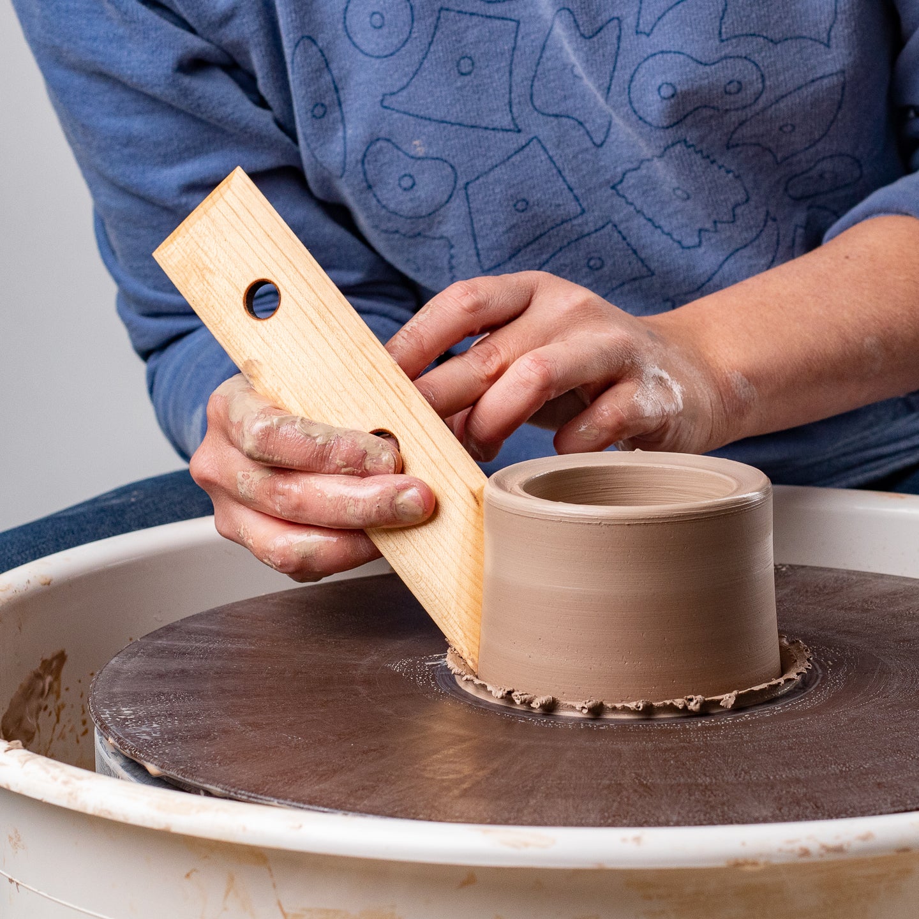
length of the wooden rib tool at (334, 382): 0.18 metres
